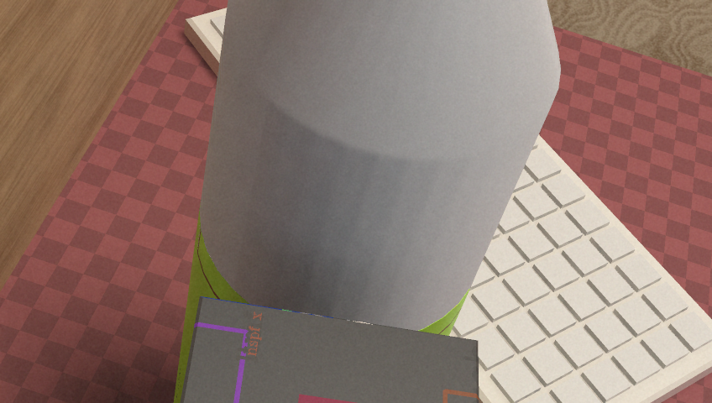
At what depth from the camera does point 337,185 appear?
10.89 inches

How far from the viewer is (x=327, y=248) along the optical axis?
0.294 meters

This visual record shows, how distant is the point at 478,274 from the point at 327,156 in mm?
270

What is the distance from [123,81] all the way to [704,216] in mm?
312

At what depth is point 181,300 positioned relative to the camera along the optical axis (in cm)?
51.0

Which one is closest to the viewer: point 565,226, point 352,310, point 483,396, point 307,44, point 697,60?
point 307,44

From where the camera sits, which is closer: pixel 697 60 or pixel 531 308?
pixel 531 308

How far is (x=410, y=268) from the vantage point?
30.1 cm

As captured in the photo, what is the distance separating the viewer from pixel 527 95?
10.88 inches

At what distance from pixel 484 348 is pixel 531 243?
69mm

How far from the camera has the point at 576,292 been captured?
0.534m

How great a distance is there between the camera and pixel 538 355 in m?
0.506

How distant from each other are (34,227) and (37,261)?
0.052ft

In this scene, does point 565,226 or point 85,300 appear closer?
point 85,300

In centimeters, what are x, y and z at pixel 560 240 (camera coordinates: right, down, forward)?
(9.9, 1.9, 55.3)

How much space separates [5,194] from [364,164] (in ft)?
0.785

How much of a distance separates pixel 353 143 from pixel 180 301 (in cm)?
26.2

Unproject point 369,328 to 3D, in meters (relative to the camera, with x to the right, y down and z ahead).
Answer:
(0.003, 0.031, 0.278)

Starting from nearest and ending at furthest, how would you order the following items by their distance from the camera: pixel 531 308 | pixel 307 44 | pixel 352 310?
pixel 307 44 → pixel 352 310 → pixel 531 308

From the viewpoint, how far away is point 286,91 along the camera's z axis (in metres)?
0.268

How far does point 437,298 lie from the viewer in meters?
0.321

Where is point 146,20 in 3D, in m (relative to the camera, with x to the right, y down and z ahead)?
(-0.108, -0.093, 0.587)
